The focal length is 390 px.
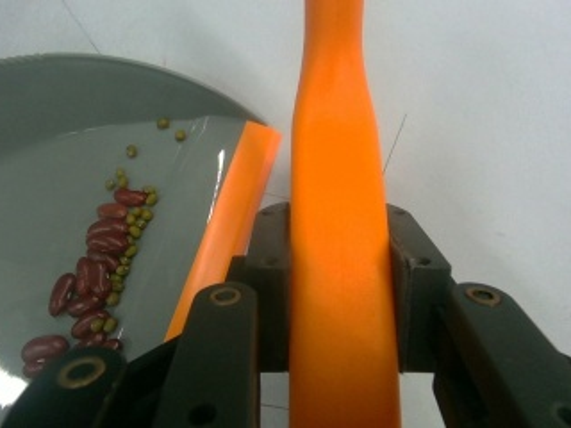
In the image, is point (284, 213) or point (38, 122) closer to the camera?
point (284, 213)

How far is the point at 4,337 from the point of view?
0.515 feet

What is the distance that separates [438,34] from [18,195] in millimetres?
220

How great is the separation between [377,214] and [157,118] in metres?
0.138

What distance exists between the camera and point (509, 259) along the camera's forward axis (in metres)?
0.155

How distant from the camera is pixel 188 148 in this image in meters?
0.183

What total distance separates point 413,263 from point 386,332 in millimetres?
15

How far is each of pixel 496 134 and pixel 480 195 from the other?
0.109ft

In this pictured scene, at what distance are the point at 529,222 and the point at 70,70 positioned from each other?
0.675 ft

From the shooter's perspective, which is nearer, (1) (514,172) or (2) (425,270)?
(2) (425,270)

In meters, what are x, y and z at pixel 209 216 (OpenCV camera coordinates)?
(-0.033, 0.001, 0.169)

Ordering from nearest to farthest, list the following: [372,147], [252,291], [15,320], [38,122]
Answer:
1. [252,291]
2. [372,147]
3. [15,320]
4. [38,122]

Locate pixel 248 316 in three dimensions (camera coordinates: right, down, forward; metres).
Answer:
(-0.006, 0.017, 0.066)

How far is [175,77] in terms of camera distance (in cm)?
17.4

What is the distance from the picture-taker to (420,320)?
0.076 meters

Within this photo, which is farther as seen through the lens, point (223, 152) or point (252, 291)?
point (223, 152)

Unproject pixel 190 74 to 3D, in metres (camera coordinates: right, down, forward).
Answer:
(-0.049, -0.072, 0.199)

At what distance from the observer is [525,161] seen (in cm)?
17.0

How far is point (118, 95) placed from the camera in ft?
0.592

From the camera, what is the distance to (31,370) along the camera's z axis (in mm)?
150

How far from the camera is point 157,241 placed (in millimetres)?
167

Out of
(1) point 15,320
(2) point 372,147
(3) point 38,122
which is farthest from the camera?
(3) point 38,122

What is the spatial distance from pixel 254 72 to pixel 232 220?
0.084 m
